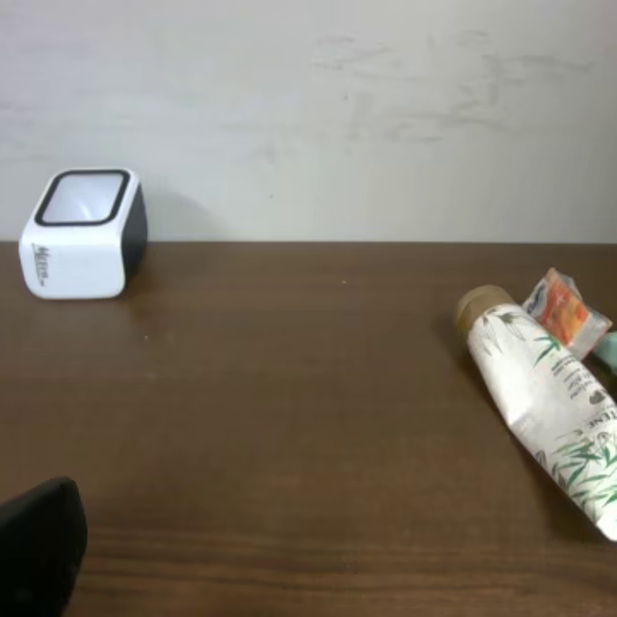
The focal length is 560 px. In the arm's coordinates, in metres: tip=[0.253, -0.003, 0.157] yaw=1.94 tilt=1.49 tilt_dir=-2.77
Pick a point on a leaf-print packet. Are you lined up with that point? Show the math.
Leaf-print packet: pixel (564, 420)
Where the gripper would land, going straight down: below the image
Error right in the image ≈ 0.120 m
Error up in the image ≈ 0.188 m
Image right, in the arm's axes = (cos(yaw), sin(yaw)) = (cos(1.94), sin(1.94)) = (-0.361, 0.933)
Image up, in the arm's axes = (-sin(yaw), cos(yaw)) = (-0.933, -0.361)
Move = error right × image right + error up × image up = 0.120 × (-0.361, 0.933) + 0.188 × (-0.933, -0.361) = (-0.219, 0.044) m
New position = tip + move = (0.253, -0.003) + (-0.219, 0.044) = (0.034, 0.041) m
Length of the move = √((-0.219)² + 0.044²) = 0.223 m
Lined up (within 0.02 m)? 0.223 ≥ 0.02, so no
